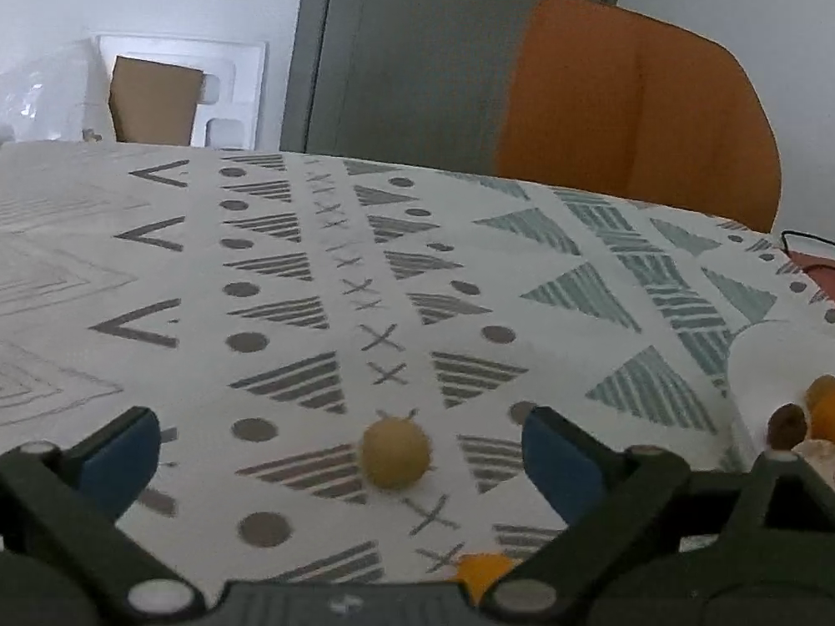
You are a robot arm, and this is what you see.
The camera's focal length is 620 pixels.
### Horizontally in the camera view, the space between the small yellow round fruit at (395, 451) and the dark fruit at (785, 425) lies on which side of the dark fruit at (785, 425), left or right?
a: left
b: right
a

### If I drag the dark fruit at (785, 425) straight toward the small orange fruit at (483, 567), which way does it move in the image, left or right?
a: right
b: left
b

